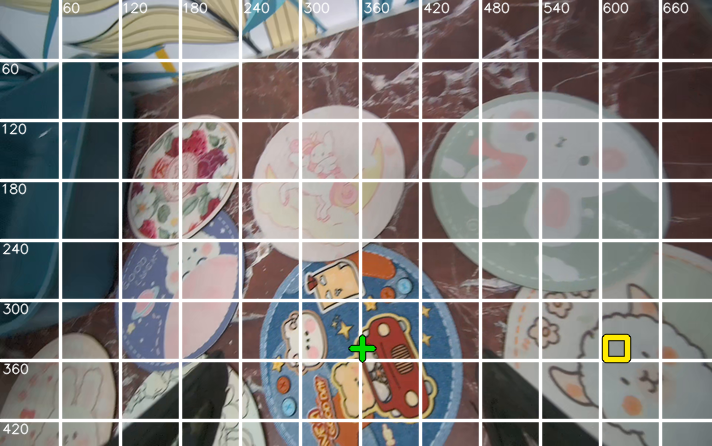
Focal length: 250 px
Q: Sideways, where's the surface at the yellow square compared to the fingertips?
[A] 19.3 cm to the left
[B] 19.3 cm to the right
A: B
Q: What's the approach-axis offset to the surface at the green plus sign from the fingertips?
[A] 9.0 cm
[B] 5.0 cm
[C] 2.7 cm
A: A
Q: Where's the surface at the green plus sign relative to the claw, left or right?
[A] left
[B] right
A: B
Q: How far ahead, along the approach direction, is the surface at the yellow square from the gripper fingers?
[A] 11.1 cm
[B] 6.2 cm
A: B
